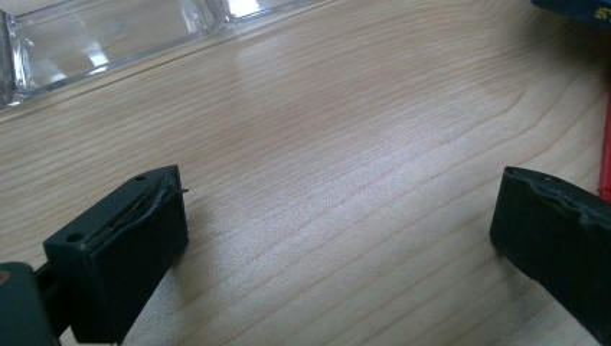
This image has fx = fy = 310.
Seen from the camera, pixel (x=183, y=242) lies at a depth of 0.09 meters.
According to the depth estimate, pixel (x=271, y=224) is 0.10 meters from the camera.
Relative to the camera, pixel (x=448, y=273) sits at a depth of 0.09 meters.
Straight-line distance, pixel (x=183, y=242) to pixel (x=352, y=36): 0.10 meters.
